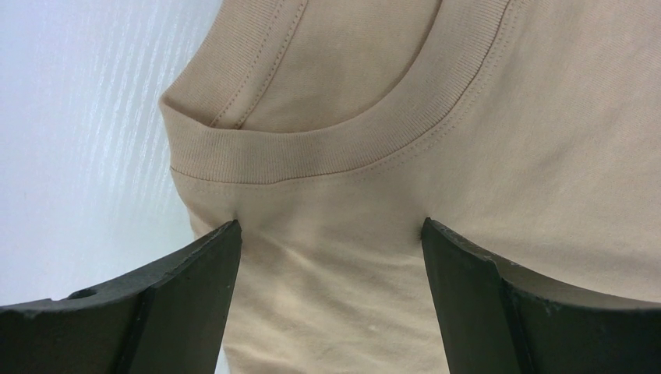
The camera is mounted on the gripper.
### At which pixel can you see the ribbed collar, and how far away, in inches?
x=312, y=148, 5.6 in

